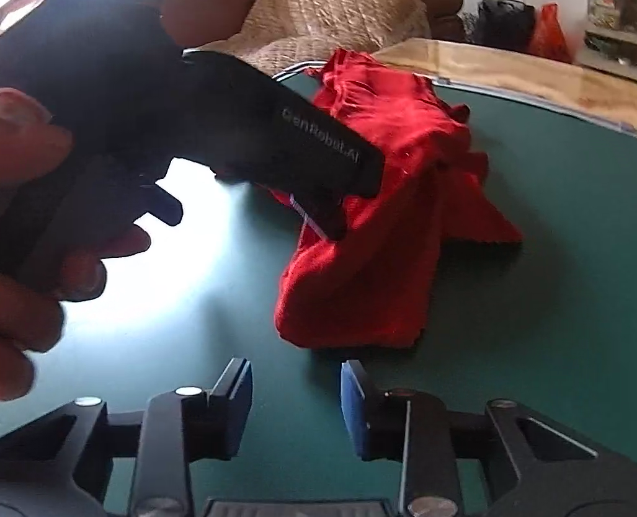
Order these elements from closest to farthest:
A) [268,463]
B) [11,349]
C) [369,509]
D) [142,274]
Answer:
1. [369,509]
2. [11,349]
3. [268,463]
4. [142,274]

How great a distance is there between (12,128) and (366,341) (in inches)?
8.33

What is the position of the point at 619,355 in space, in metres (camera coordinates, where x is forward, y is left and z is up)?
(0.243, -0.191, -0.060)

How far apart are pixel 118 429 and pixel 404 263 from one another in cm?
21.6

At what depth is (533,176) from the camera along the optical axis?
0.424 meters

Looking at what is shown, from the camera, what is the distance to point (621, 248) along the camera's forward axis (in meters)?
0.324

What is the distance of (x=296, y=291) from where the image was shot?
242 mm

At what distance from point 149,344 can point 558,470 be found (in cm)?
27.8

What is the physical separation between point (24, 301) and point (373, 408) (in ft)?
0.317

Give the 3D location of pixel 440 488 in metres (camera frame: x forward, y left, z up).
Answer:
(0.062, -0.019, -0.034)

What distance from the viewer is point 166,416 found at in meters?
0.083

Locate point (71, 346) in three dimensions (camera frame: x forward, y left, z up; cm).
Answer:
(29.5, 17.7, -6.3)

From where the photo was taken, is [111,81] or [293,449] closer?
[111,81]

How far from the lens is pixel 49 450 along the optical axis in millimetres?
72

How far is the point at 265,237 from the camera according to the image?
377mm

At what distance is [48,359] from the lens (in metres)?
0.286

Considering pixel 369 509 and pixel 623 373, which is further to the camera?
pixel 623 373

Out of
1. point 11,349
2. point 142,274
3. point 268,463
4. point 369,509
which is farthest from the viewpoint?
point 142,274

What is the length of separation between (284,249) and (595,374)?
24.2 centimetres

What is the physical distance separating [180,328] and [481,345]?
0.642 ft

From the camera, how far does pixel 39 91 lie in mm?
106

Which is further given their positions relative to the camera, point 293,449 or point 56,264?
point 293,449

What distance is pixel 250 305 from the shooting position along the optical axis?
12.39 inches
